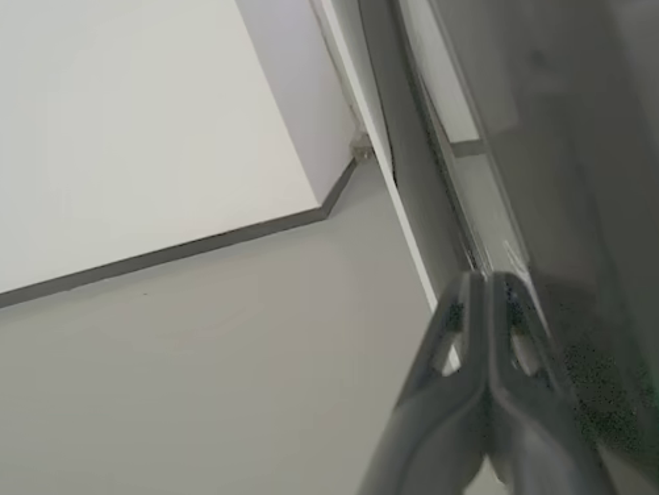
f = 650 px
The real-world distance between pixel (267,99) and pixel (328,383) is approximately 1.07 meters.
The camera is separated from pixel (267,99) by 1.98 meters.
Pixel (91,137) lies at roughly 2.14 meters from the camera.
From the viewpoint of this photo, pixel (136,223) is 2.16 meters away.
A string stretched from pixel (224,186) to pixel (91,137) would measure 0.42 meters.
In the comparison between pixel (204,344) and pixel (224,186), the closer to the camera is pixel (204,344).
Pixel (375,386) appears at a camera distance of 1.10 meters.
